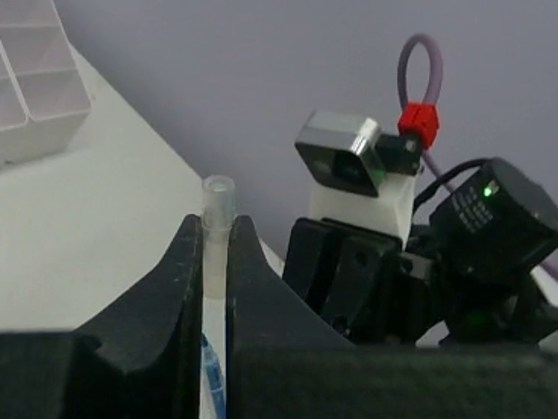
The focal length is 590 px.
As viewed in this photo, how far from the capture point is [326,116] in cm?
30.7

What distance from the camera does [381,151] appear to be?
297 millimetres

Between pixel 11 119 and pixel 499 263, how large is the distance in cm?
48.9

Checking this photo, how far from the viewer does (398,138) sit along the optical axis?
295mm

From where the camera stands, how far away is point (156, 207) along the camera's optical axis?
2.431 ft

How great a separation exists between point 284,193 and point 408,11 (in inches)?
11.82

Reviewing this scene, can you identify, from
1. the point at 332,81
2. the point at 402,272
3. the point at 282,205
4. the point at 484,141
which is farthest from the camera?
the point at 282,205

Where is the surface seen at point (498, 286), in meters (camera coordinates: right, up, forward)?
(0.140, -0.048, 0.390)

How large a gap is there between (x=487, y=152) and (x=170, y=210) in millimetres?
397

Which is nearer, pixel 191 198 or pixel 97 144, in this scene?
pixel 97 144

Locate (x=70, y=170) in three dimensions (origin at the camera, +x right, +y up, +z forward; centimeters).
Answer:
(-24.7, 4.6, 68.6)

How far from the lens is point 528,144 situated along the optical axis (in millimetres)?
699

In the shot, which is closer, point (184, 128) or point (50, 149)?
point (50, 149)

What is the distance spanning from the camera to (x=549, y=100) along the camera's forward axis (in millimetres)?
672

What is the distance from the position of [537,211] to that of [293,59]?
0.50 metres

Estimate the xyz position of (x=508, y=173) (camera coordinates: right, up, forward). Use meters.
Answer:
(0.133, 0.021, 0.350)

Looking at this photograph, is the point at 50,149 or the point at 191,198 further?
the point at 191,198

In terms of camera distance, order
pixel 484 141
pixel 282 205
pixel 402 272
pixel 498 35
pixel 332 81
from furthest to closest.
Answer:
pixel 282 205
pixel 332 81
pixel 484 141
pixel 498 35
pixel 402 272

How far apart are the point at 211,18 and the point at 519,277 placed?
576 millimetres

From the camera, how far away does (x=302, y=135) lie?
1.005 feet

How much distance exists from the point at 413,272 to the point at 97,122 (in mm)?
587

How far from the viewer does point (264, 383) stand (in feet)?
0.12

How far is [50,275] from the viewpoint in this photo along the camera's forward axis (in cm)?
57.9
